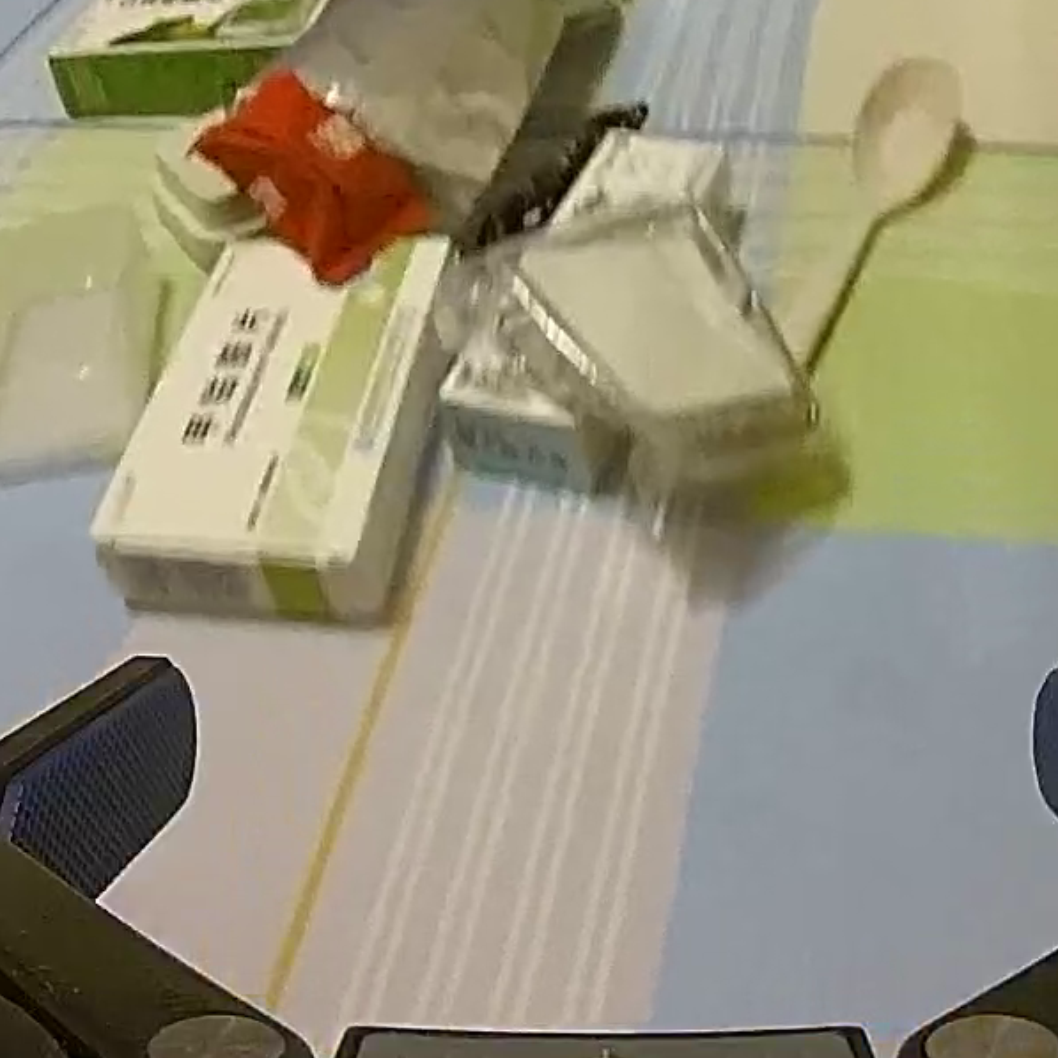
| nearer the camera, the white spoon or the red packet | the red packet |
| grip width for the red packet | 1.5 inches |
